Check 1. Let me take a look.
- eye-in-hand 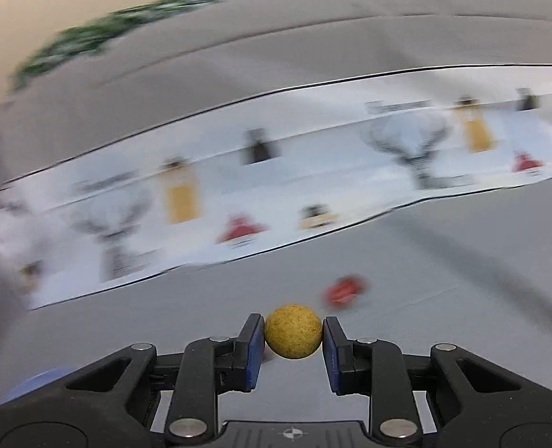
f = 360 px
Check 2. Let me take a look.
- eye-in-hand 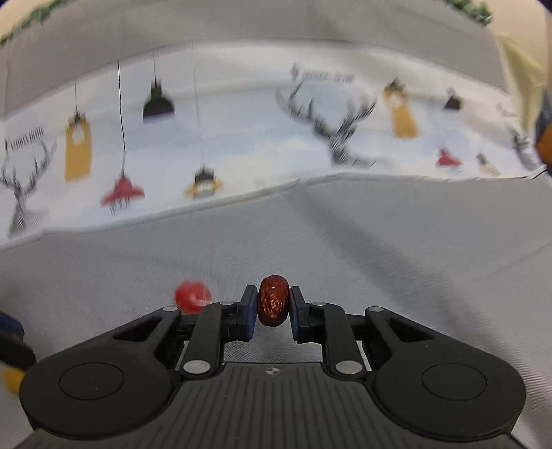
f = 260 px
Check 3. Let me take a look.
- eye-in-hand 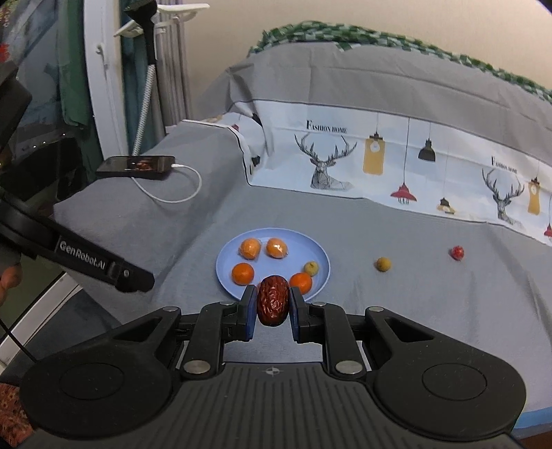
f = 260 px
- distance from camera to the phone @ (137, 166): 438 mm
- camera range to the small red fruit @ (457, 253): 464 mm
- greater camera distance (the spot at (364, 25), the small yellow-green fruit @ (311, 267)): the spot at (364, 25)
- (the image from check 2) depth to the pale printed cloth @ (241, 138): 401 mm
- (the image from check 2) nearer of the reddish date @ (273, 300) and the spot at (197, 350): the spot at (197, 350)
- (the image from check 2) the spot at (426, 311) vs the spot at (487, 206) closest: the spot at (426, 311)
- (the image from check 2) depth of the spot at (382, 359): 67 mm
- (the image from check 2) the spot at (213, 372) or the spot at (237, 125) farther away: the spot at (237, 125)
